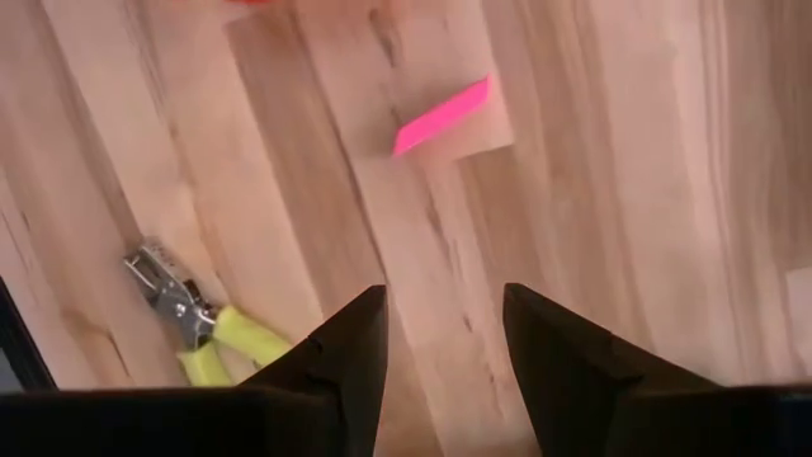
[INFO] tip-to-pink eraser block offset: 0.01 meters to the right, 0.04 meters up, 0.11 meters forward
